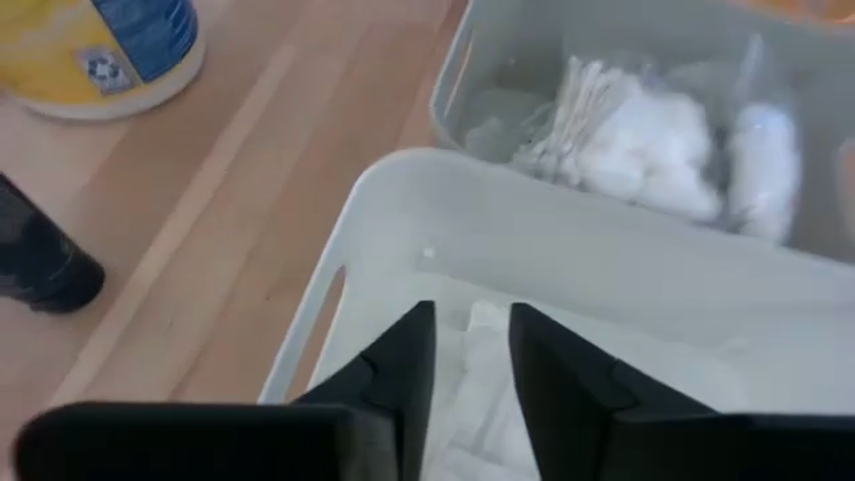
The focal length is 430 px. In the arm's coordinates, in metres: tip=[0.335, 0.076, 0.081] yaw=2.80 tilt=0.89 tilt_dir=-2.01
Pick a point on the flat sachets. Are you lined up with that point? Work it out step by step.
Flat sachets: pixel (466, 393)
Going straight down, the gripper lands at: (431, 394)
Offset right in the image ≈ 0.013 m
Offset up in the image ≈ -0.001 m
Image right, in the arm's axes = (cos(yaw), sin(yaw)) = (cos(2.80), sin(2.80)) = (-0.942, 0.335)
Image up, in the arm's axes = (-sin(yaw), cos(yaw)) = (-0.335, -0.942)
Move = offset right × image right + offset up × image up = 0.013 × (-0.942, 0.335) + (-0.001) × (-0.335, -0.942) = (-0.012, 0.005) m
Target = tip + move = (0.335, 0.076) + (-0.012, 0.005) = (0.323, 0.081) m
Length of the move = √((-0.012)² + 0.005²) = 0.013 m
Lined up (within 0.02 m)? 0.013 < 0.02, so yes
